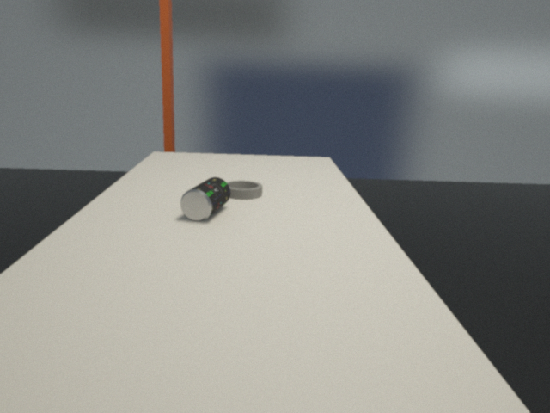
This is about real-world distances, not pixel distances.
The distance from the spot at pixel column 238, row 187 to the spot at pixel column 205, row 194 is 0.27 m.
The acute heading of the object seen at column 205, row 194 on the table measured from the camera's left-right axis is 76 deg.
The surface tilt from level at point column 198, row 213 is 90 deg.
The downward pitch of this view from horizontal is 17 deg.
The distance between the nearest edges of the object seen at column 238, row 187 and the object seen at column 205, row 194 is 0.06 m.
